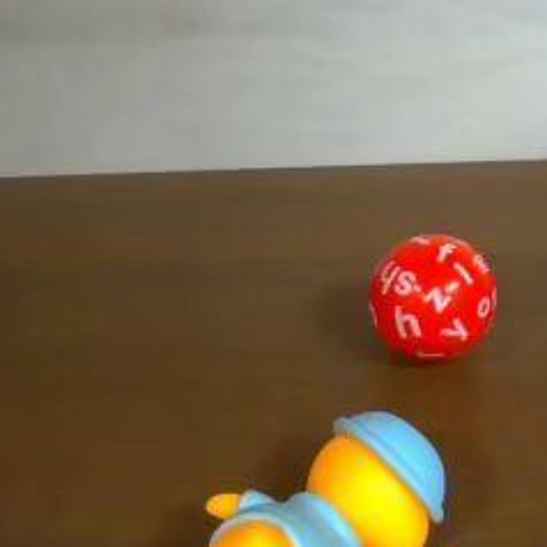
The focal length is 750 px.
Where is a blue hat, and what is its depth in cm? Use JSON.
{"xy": [391, 437], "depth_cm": 28.4}
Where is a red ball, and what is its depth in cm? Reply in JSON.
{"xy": [433, 288], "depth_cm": 36.7}
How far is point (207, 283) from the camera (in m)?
0.487
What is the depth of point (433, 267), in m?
0.370
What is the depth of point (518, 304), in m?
0.440
